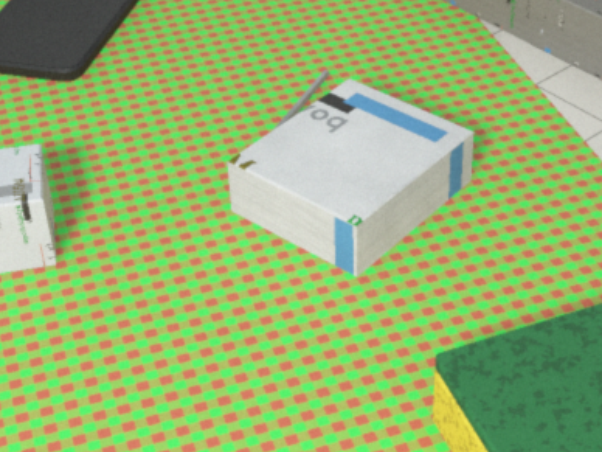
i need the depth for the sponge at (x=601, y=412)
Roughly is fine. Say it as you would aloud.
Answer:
forty-two centimetres
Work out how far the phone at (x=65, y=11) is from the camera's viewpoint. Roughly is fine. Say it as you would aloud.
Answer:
seventy centimetres
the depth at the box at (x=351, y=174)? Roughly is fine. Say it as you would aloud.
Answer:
fifty-four centimetres
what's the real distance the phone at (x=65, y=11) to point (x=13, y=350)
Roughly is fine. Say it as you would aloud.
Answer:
twenty-six centimetres
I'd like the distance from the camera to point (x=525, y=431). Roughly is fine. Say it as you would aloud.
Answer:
forty-one centimetres
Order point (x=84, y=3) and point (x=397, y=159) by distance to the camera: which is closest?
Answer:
point (x=397, y=159)
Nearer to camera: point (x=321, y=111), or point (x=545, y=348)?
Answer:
point (x=545, y=348)
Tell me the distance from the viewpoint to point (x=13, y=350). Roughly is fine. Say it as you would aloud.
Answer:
fifty centimetres
